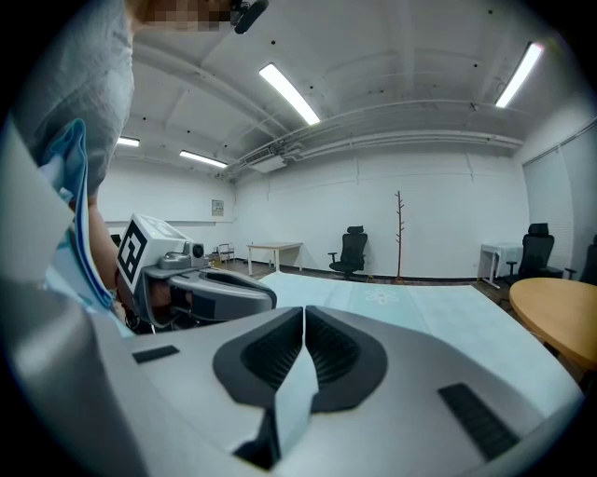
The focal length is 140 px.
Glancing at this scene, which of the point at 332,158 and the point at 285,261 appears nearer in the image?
the point at 332,158

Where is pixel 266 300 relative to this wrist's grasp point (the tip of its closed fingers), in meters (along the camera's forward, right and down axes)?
(0.015, -0.027, 0.005)

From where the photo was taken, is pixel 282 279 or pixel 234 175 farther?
pixel 234 175

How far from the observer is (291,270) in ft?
11.893

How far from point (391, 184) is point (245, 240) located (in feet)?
14.614

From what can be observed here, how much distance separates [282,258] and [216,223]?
274.6cm

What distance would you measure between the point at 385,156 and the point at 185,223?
573.3 centimetres

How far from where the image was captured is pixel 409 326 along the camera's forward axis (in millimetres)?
334

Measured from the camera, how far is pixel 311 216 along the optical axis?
3414mm

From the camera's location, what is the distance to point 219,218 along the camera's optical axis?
454.6cm

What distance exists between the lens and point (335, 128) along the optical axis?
2458mm

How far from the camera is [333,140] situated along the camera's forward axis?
277.7 cm

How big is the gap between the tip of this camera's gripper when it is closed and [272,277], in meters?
0.826

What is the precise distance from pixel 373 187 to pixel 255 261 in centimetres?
384.6

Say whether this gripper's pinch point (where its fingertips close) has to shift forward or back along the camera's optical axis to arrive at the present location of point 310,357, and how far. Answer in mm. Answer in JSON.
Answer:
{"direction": "forward", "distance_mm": 169}

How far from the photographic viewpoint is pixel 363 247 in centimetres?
248.1

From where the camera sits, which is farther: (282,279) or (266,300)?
(282,279)

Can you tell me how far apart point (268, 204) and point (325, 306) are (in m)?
3.976

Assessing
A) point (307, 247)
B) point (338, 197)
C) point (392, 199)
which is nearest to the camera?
point (392, 199)

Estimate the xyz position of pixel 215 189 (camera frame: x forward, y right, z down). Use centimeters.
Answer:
(442.9, -312.0, -173.2)

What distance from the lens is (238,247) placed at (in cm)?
480.4

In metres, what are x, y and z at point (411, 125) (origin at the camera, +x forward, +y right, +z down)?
(1.940, 2.177, -2.264)

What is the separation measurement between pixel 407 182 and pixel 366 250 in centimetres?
165.4

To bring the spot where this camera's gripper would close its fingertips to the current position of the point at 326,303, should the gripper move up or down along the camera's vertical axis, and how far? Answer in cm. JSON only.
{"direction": "down", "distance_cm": 21.3}

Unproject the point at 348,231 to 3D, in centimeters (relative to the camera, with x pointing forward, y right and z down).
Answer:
(280.9, 92.6, -13.1)

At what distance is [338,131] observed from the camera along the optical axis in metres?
2.625

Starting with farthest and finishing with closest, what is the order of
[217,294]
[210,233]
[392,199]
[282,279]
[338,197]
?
[210,233] > [338,197] > [392,199] > [282,279] > [217,294]
